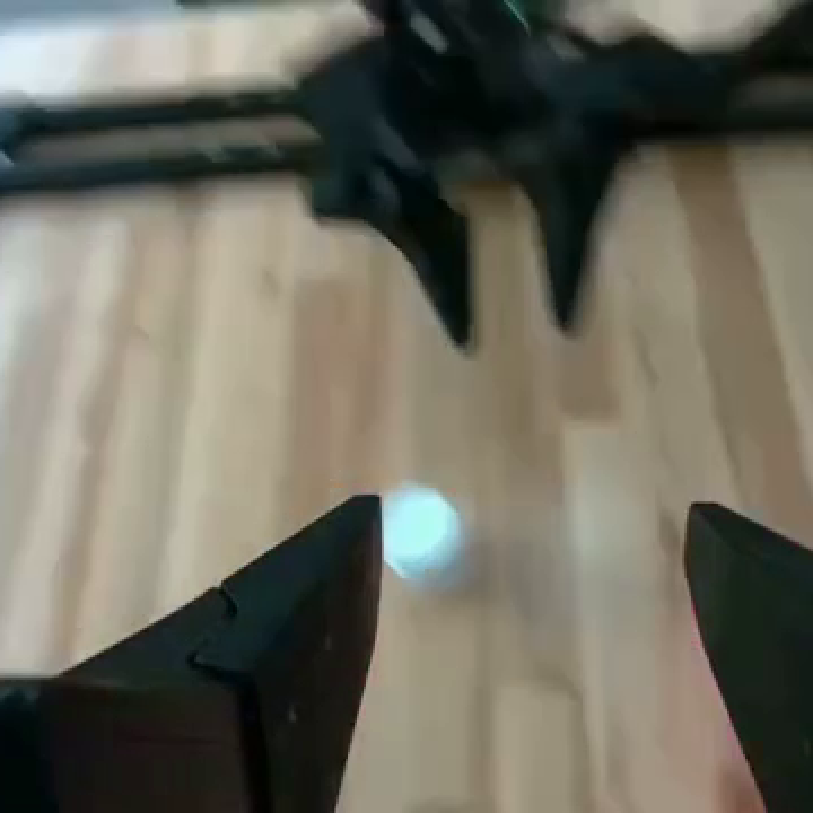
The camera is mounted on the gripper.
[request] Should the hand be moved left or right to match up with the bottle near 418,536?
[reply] I'm going with left.
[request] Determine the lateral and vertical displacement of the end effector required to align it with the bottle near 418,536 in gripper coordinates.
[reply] The gripper should go 1.5in left and 4.2in down.
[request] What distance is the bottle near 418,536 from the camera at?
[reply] I'd say 12.9in.
